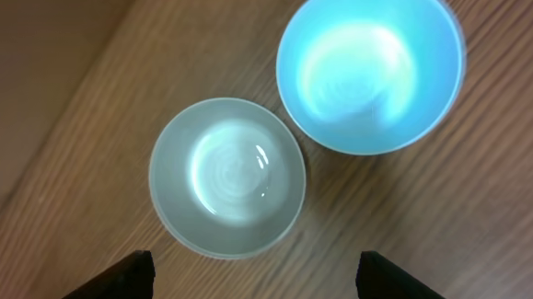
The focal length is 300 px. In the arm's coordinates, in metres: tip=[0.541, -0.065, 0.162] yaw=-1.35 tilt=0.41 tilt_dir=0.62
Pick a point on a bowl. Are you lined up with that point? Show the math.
Bowl: pixel (370, 64)
Spot straight below the gripper: (283, 190)
Error right in the image ~ 0.070 m
Error up in the image ~ 0.104 m
Image right, in the arm's axes = (cos(yaw), sin(yaw)) = (cos(-1.35), sin(-1.35)) = (0.219, -0.976)
Image up, in the arm's axes = (-sin(yaw), cos(yaw)) = (0.976, 0.219)
Move = error right * image right + error up * image up = 0.070 * (0.219, -0.976) + 0.104 * (0.976, 0.219) = (0.117, -0.046) m
Goal = tip + move = (0.541, -0.065) + (0.117, -0.046) = (0.658, -0.111) m
Distance to move = sqrt(0.117**2 + (-0.046)**2) = 0.126 m
Lined up (within 0.02 m)? 0.126 >= 0.02, so no
